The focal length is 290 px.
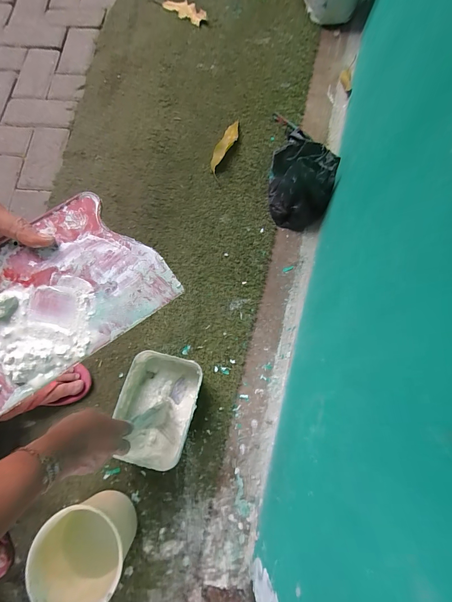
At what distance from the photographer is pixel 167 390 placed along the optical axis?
0.616 m

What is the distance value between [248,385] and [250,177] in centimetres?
54.5

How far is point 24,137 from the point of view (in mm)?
845

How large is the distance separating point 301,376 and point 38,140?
974 millimetres

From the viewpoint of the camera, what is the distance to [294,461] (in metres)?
0.437

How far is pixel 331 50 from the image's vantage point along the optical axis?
3.096 ft

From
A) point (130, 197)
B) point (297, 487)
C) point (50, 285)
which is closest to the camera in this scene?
point (50, 285)

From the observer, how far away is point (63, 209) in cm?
28.9

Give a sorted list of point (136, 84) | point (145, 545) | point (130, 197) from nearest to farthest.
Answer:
point (145, 545), point (130, 197), point (136, 84)

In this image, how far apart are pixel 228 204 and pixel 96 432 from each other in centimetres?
59.9

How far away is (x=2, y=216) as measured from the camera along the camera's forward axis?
260 millimetres

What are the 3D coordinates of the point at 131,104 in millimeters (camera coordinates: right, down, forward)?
(-294, -610, 885)

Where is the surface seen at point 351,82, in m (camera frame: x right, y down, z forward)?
(0.379, -0.659, 0.859)

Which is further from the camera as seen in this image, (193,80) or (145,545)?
(193,80)

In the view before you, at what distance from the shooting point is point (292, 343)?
2.193 feet

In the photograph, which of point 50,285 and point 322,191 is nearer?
point 50,285

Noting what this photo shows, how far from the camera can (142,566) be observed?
55.1cm

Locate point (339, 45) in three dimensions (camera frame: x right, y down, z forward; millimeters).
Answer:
(379, -855, 955)

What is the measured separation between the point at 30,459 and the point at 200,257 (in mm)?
508

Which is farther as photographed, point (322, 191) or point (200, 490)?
point (322, 191)

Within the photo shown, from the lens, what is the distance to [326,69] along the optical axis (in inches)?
36.77

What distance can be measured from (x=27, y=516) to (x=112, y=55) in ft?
4.241

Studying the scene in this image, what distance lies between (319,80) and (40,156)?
2.941 feet
